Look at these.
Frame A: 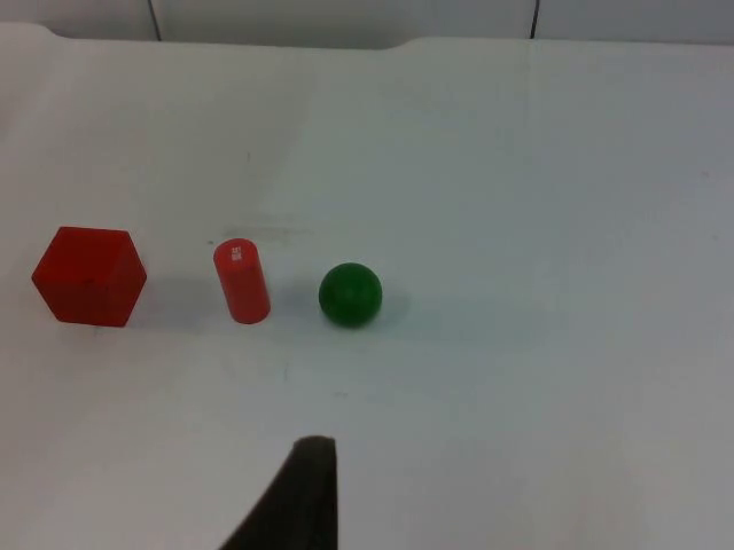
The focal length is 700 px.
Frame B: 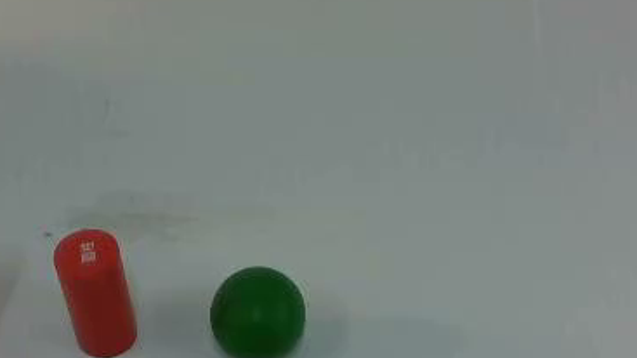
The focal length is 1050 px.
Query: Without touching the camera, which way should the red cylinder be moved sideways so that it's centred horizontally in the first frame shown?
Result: Right
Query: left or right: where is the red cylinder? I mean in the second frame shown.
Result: Left
